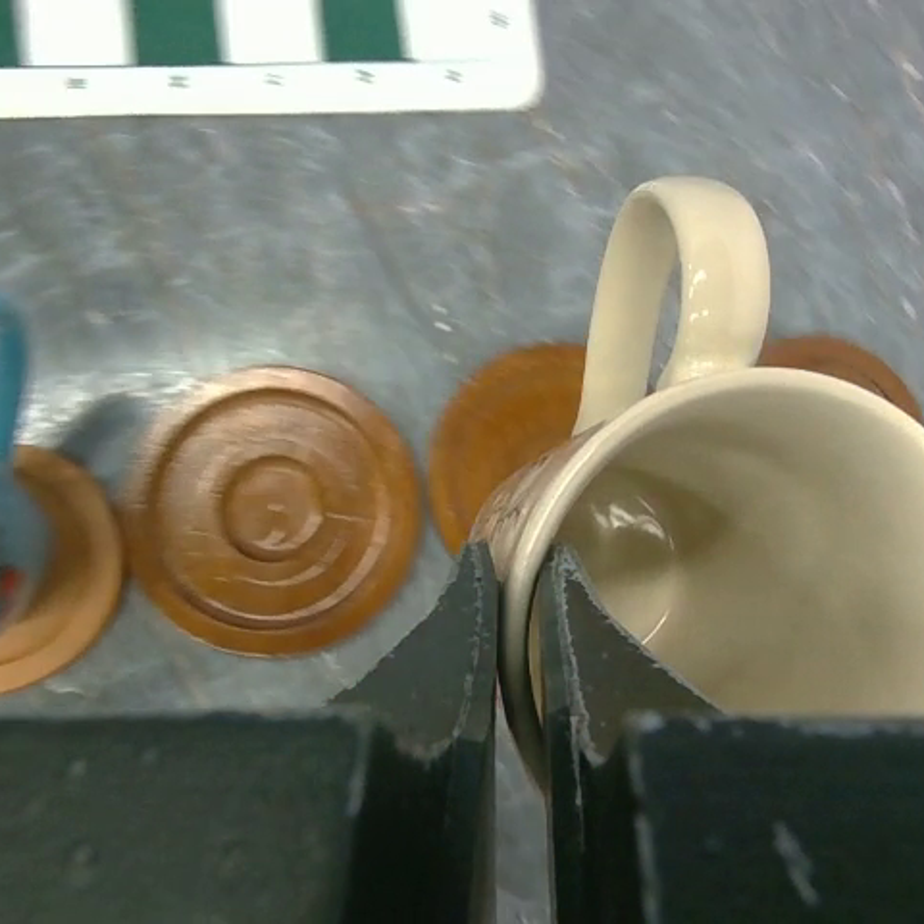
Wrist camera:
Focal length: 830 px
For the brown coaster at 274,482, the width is 10.7 cm.
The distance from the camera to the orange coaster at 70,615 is 29.6 cm.
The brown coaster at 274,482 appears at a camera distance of 31.7 cm.
